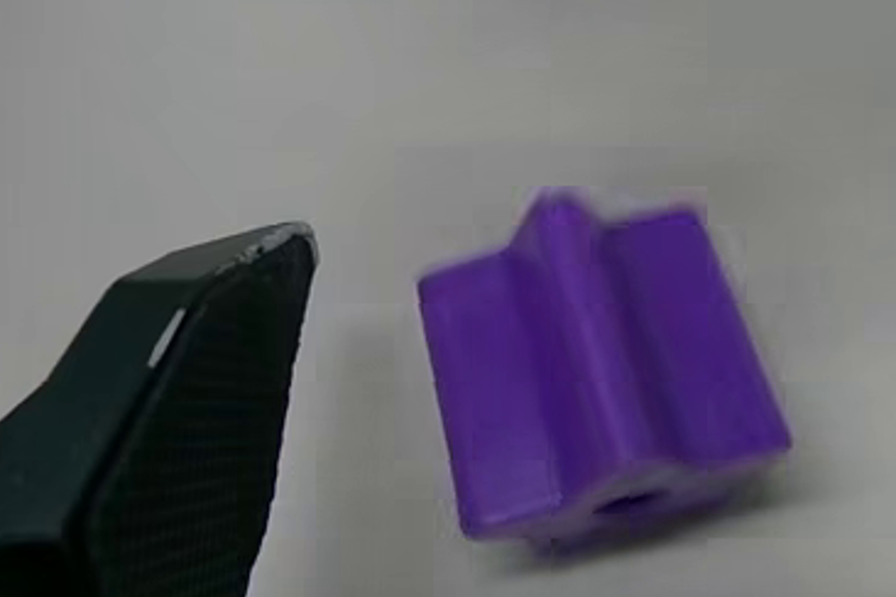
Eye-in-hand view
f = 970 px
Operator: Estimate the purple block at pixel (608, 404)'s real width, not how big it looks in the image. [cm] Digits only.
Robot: 3.3
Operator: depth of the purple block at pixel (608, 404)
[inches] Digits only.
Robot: 3.6
